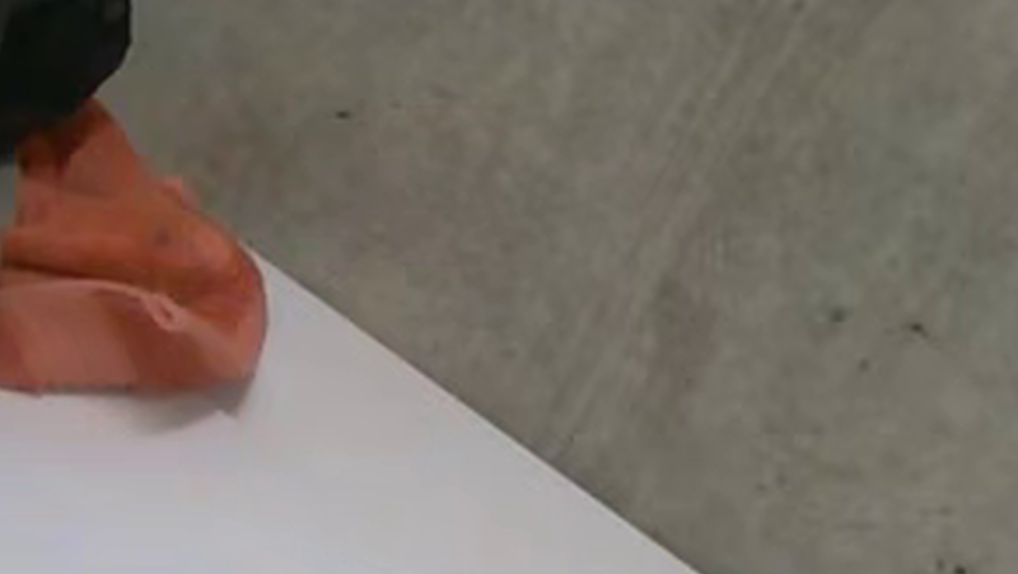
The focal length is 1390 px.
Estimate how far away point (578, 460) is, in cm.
74.3
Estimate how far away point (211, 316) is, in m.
0.679
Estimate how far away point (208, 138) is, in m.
0.843
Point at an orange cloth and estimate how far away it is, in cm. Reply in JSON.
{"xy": [106, 295], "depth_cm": 54.7}
